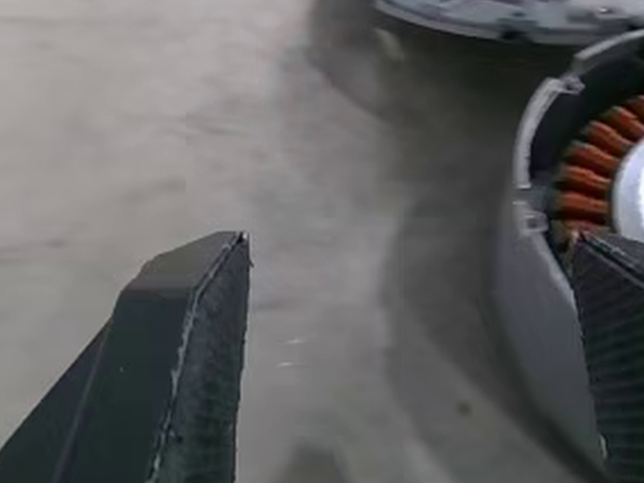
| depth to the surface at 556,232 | 0.136 m. |
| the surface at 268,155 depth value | 0.174 m. |
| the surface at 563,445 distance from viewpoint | 0.136 m. |
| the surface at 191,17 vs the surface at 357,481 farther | The surface at 191,17. |
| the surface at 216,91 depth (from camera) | 0.186 m. |
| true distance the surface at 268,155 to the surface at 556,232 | 0.062 m. |
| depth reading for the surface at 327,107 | 0.185 m. |
